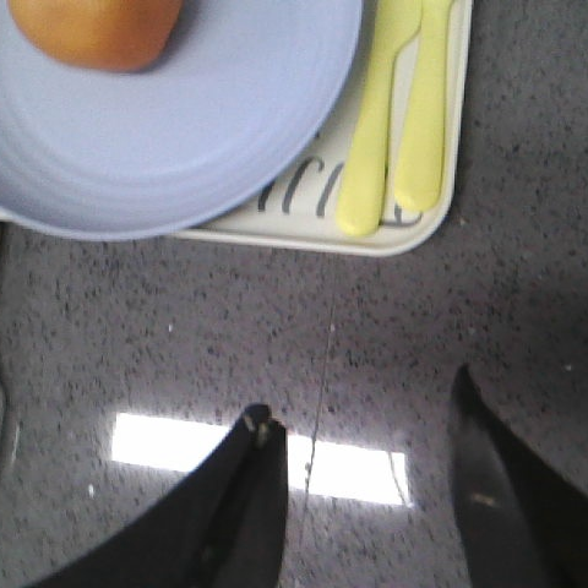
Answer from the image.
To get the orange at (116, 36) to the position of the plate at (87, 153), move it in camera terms 0.03 m to the left, 0.04 m down and 0.05 m forward.
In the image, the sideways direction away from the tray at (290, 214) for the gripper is right.
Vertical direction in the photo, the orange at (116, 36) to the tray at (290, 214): down.
